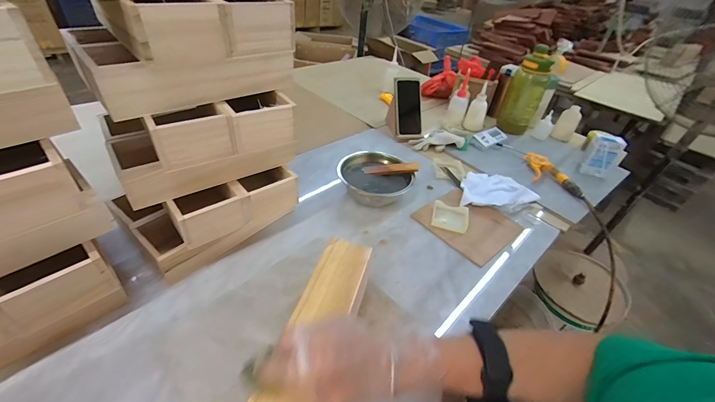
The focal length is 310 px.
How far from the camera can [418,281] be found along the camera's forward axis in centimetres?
56.2

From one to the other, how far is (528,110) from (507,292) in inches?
29.13

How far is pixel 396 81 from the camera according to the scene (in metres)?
0.979

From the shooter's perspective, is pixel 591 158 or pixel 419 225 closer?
pixel 419 225

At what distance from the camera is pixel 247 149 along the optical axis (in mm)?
481

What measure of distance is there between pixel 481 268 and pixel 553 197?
35.7 centimetres

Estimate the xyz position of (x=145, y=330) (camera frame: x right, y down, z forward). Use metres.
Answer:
(-0.300, 0.183, 0.443)

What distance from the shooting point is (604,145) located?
2.860 feet

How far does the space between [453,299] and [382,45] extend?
8.240ft

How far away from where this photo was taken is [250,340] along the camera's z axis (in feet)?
1.442

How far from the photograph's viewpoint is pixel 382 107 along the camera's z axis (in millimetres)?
1210

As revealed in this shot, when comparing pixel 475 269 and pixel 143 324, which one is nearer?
pixel 143 324

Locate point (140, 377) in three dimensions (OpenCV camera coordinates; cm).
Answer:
(-27.6, 22.5, 39.8)

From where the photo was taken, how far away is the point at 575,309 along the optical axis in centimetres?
109.0

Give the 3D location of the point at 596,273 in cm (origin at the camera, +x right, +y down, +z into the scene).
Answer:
(92.2, 28.1, 120.8)

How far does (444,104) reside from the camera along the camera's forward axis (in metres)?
1.214

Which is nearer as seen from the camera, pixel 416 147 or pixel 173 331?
pixel 173 331

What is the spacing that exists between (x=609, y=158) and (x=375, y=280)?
0.834 meters

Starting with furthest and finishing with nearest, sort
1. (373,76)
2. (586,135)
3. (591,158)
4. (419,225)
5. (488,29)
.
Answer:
(488,29)
(373,76)
(586,135)
(591,158)
(419,225)

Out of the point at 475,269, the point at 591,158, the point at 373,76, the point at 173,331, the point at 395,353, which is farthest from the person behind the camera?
the point at 373,76

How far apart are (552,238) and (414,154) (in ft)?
1.317

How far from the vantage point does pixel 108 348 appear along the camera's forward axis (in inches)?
16.71

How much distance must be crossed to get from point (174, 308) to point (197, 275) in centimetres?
6.7
